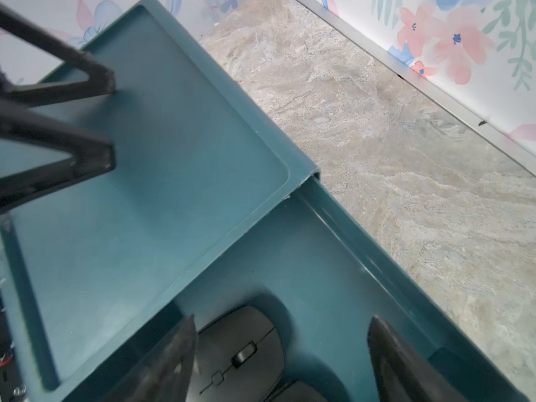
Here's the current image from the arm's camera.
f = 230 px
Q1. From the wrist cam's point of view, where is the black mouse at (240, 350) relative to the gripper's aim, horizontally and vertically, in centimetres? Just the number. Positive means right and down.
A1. (-3.4, +6.8)

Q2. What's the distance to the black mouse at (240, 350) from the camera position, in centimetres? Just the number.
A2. 15.6

